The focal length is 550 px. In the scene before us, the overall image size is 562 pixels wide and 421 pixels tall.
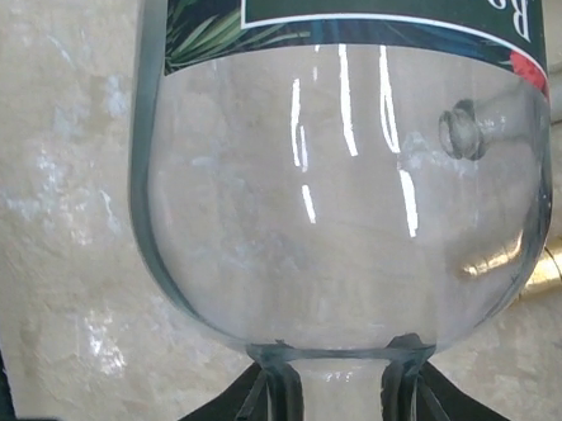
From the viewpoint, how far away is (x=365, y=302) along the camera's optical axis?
0.294ft

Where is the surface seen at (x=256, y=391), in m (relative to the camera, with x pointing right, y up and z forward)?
(-0.004, -0.034, 0.105)

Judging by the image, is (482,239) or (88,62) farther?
(88,62)

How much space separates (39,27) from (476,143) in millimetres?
277

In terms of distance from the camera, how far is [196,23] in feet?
0.305

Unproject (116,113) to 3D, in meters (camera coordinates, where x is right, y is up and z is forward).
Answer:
(-0.086, 0.051, 0.306)

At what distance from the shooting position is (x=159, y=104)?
0.098 metres

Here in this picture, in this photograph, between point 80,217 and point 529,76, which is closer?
point 529,76

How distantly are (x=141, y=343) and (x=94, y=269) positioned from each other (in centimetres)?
4.8

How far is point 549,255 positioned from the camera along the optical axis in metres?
0.275

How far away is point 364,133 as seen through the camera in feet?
0.276

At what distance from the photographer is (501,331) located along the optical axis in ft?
1.061

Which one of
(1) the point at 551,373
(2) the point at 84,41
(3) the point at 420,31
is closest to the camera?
(3) the point at 420,31

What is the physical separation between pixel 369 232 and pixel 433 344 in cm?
2.7

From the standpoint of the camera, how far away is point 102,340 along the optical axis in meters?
0.316

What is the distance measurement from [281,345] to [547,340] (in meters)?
0.289

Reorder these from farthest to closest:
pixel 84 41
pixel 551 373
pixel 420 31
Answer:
pixel 551 373 > pixel 84 41 > pixel 420 31

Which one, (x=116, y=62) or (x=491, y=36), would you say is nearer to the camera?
(x=491, y=36)

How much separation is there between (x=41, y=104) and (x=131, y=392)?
163 millimetres

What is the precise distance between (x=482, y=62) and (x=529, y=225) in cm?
3.3

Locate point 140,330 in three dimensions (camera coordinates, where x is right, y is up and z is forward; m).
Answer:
(-0.077, -0.067, 0.316)

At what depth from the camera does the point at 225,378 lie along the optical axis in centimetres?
32.0

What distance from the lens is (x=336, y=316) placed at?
0.296ft
